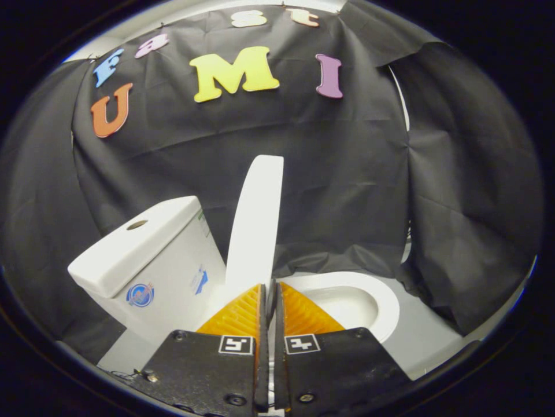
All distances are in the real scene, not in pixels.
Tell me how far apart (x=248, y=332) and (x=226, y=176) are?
0.880 meters

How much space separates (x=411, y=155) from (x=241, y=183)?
36.31 inches

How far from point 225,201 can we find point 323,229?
57.6 cm

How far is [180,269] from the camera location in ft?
1.009

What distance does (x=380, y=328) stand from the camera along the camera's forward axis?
291mm

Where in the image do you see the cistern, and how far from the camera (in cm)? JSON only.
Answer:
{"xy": [150, 260], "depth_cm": 22.4}

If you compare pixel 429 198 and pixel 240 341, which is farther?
pixel 429 198

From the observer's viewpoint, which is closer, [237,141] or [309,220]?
[237,141]

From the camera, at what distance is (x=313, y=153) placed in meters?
0.890

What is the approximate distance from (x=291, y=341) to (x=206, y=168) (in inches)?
36.00

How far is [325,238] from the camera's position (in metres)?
1.071

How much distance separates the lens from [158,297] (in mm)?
222

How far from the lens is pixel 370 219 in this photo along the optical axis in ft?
3.241

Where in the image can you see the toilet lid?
(256, 223)

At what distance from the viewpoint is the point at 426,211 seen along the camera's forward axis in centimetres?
68.6

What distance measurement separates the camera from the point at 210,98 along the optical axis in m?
0.693

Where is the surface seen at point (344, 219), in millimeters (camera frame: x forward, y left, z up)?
(1023, -388, -73)

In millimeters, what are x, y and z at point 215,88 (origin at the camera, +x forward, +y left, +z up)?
(673, 290, 665)

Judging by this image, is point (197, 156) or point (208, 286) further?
point (197, 156)
